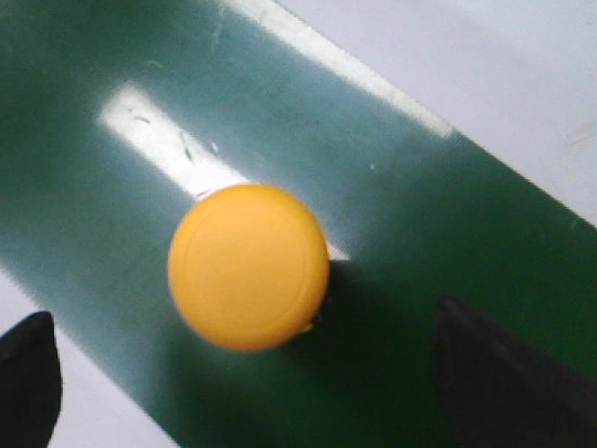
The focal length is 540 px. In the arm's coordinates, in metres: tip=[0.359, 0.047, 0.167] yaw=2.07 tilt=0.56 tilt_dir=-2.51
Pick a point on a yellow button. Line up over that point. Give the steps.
Yellow button: at (249, 264)
Going straight down, the gripper lands at: (255, 346)
Offset right in the picture ≈ -0.001 m
Offset up in the picture ≈ 0.017 m
Picture right, in the arm's axes = (cos(yaw), sin(yaw)) = (cos(2.07), sin(2.07)) = (-0.479, 0.878)
Picture up, in the arm's axes = (-sin(yaw), cos(yaw)) = (-0.878, -0.479)
Move = offset right * picture right + offset up * picture up = -0.001 * (-0.479, 0.878) + 0.017 * (-0.878, -0.479) = (-0.014, -0.009) m
Target = tip + move = (0.359, 0.047) + (-0.014, -0.009) = (0.345, 0.038) m
Distance to move = sqrt((-0.014)^2 + (-0.009)^2) = 0.017 m
Already lined up (within 0.02 m)? 0.017 < 0.02, so yes
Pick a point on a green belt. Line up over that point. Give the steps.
Green belt: at (23, 112)
Going straight down, the gripper lands at: (255, 346)
Offset right in the picture ≈ -0.098 m
Offset up in the picture ≈ 0.088 m
Picture right, in the arm's axes = (cos(yaw), sin(yaw)) = (cos(2.07), sin(2.07)) = (-0.479, 0.878)
Picture up, in the arm's axes = (-sin(yaw), cos(yaw)) = (-0.878, -0.479)
Move = offset right * picture right + offset up * picture up = -0.098 * (-0.479, 0.878) + 0.088 * (-0.878, -0.479) = (-0.030, -0.128) m
Target = tip + move = (0.359, 0.047) + (-0.030, -0.128) = (0.329, -0.081) m
Distance to move = sqrt((-0.030)^2 + (-0.128)^2) = 0.131 m
Already lined up (within 0.02 m)? 0.131 >= 0.02, so no
